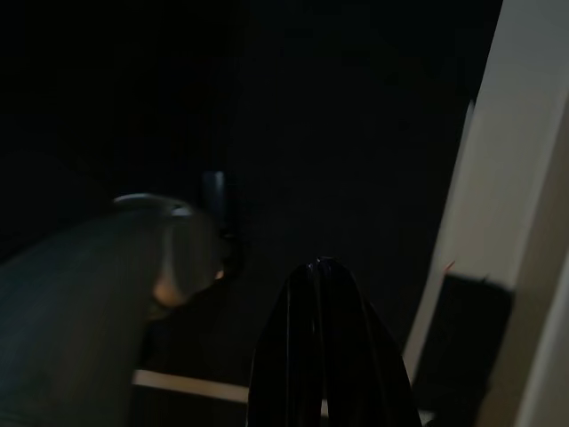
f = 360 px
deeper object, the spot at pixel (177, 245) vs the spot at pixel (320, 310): The spot at pixel (177, 245).
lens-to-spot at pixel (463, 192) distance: 60.5 cm.
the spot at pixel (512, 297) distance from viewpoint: 61.9 cm.
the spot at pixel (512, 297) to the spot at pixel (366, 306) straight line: 66.8 cm.
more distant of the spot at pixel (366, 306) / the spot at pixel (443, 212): The spot at pixel (443, 212).
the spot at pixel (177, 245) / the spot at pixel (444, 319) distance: 53.2 cm.
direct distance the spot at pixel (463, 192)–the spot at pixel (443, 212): 4.7 cm.
